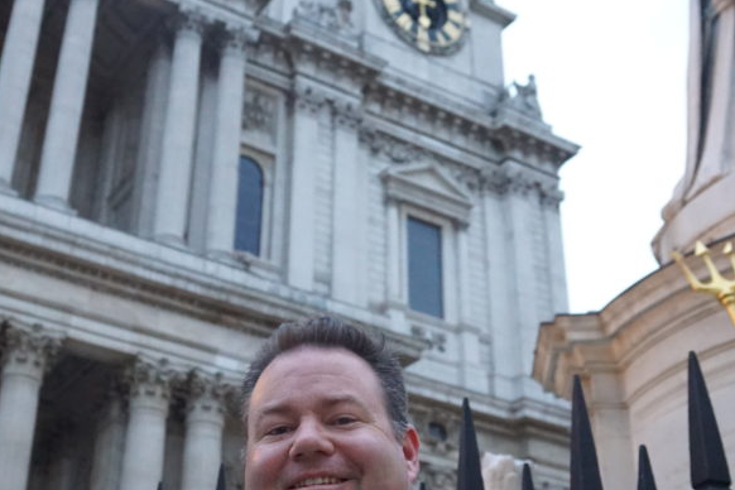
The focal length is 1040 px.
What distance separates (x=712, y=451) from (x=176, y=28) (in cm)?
2336

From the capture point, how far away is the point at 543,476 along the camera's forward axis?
2737cm

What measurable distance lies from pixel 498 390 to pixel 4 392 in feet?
49.8

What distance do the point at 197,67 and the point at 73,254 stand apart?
752 cm

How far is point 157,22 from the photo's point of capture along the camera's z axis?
1004 inches

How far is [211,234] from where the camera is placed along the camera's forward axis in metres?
23.1

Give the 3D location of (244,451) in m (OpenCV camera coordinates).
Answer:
(-0.33, 0.56, 2.82)

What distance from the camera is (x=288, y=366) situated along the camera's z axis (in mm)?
2647

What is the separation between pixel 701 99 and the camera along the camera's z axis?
9.31 meters

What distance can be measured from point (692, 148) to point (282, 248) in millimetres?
18345

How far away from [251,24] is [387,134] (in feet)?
20.5

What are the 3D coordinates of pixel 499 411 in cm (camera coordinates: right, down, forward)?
(351, 443, 2820)

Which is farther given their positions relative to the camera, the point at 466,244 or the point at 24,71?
the point at 466,244

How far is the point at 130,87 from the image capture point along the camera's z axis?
26.9 metres

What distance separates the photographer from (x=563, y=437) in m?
28.4

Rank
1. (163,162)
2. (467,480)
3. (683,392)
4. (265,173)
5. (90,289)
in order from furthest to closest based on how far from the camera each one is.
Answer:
(265,173), (163,162), (90,289), (683,392), (467,480)

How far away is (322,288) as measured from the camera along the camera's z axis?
87.1 ft

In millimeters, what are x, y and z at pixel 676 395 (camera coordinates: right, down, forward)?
(2191, 1071, 7576)

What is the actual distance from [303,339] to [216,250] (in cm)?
2012

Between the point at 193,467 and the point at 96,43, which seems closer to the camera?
the point at 193,467

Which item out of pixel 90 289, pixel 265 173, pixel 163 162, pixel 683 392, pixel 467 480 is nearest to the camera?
pixel 467 480

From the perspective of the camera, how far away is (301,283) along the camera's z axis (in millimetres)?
25830

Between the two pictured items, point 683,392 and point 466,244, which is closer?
point 683,392
